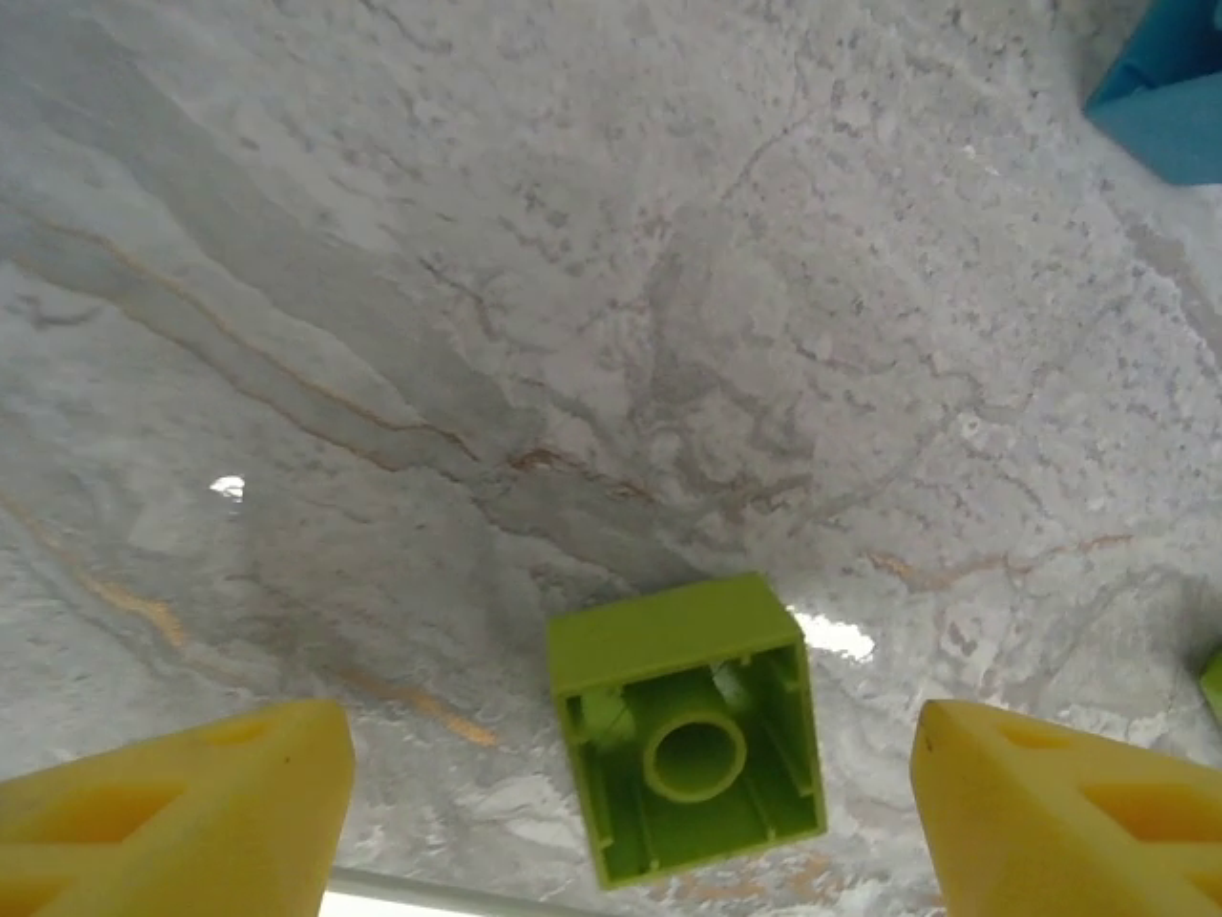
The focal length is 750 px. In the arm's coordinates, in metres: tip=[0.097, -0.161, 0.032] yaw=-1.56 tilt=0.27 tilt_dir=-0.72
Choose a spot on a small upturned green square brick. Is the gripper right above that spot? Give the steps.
Small upturned green square brick: pixel (690, 738)
Where the gripper would land: (626, 727)
Offset right in the image: about 0.010 m
Offset up in the image: about -0.006 m
Image right, in the arm's axes = (cos(yaw), sin(yaw)) = (cos(-1.56), sin(-1.56)) = (0.011, -1.000)
Image up, in the arm's axes = (-sin(yaw), cos(yaw)) = (1.000, 0.011)
Move = offset right * image right + offset up * image up = 0.010 * (0.011, -1.000) + (-0.006) * (1.000, 0.011) = (-0.006, -0.010) m
Goal = tip + move = (0.097, -0.161) + (-0.006, -0.010) = (0.091, -0.171) m
Length of the move = sqrt((-0.006)^2 + (-0.010)^2) = 0.012 m
Lined up (within 0.02 m)? 0.012 < 0.02, so yes
